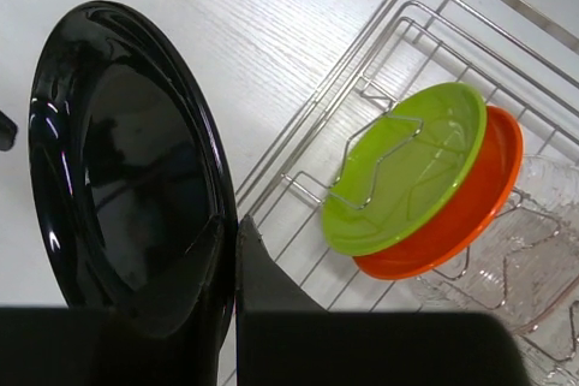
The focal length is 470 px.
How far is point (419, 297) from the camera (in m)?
0.413
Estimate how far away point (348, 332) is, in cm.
3.3
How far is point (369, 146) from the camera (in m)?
0.394
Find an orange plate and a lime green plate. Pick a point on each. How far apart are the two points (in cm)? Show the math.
Orange plate: pixel (470, 208), depth ≈ 28.4 cm
Lime green plate: pixel (404, 166), depth ≈ 33.9 cm
Gap in the image plane ≈ 3.5 cm
Depth gap = 33.9 − 28.4 = 5.5 cm
Distance = √(gap in the image plane² + depth gap²) = √(3.5² + 5.5²) = 6.5 cm
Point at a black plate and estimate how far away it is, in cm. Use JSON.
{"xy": [127, 154], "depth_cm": 19.8}
